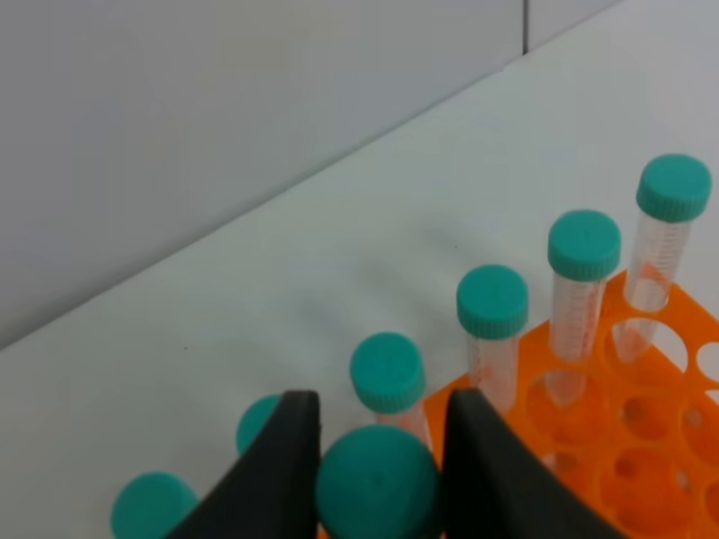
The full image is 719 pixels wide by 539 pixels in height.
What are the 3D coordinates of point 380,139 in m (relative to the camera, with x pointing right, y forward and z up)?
(0.009, 0.412, 0.081)

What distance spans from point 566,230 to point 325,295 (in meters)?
0.168

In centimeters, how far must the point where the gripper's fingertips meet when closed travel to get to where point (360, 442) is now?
1.8

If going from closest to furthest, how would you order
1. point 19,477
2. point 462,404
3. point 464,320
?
1. point 462,404
2. point 464,320
3. point 19,477

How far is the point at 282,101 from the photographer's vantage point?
0.349 metres

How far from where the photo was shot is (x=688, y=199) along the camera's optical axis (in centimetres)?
20.1

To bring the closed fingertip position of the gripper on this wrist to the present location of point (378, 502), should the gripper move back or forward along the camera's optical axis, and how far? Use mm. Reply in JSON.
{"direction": "back", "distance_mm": 23}

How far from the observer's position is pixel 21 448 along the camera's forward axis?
31.4 centimetres

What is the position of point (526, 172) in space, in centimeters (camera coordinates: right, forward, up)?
(9.0, 38.3, 5.7)

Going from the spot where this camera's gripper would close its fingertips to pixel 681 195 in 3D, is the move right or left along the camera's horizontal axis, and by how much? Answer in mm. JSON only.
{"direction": "right", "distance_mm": 89}

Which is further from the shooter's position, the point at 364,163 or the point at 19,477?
the point at 364,163

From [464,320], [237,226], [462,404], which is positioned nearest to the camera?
[462,404]

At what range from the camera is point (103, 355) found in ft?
1.117

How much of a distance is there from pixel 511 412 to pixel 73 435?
20.3 cm

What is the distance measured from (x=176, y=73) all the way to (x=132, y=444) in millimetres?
167

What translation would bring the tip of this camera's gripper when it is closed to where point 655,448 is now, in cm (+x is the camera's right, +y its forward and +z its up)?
(9.4, 10.8, -2.9)

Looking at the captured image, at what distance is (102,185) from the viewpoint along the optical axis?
0.319m

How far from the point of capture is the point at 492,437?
0.332ft

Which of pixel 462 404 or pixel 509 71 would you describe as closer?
pixel 462 404

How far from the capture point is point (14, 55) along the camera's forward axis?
26.0 cm

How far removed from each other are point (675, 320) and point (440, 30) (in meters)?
0.215

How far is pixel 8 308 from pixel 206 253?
0.099 m

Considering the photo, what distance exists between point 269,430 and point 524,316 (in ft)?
0.341

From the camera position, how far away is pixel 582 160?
1.259 ft

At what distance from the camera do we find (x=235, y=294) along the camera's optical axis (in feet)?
1.160

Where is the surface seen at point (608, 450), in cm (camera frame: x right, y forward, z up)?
(8.0, 22.6, -5.8)

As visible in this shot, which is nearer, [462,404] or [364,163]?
[462,404]
